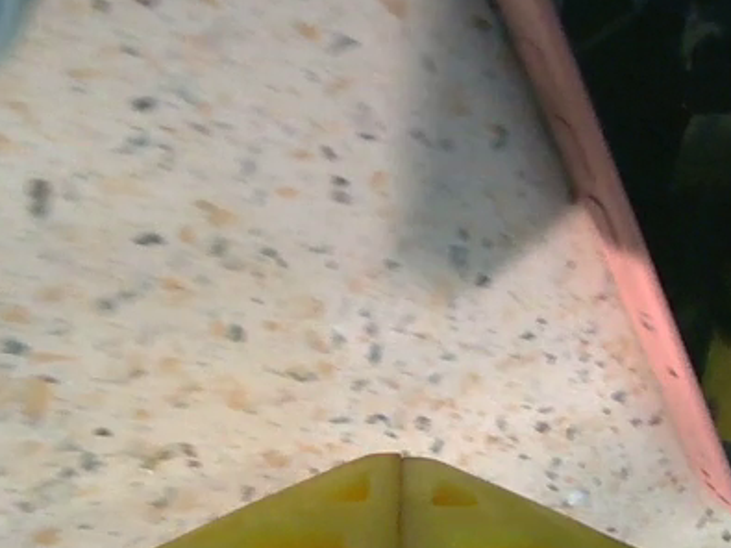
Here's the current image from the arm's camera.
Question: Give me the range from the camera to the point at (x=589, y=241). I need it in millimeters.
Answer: Its depth is about 113 millimeters.

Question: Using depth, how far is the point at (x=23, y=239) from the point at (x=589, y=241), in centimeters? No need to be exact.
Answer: About 8 centimeters.

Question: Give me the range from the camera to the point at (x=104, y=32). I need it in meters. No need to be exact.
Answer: Somewhere near 0.08 meters.

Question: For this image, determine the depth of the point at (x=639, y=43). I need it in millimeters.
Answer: About 97 millimeters.

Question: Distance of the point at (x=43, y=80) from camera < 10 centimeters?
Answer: yes

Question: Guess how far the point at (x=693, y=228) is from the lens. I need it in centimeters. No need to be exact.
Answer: Close to 11 centimeters.

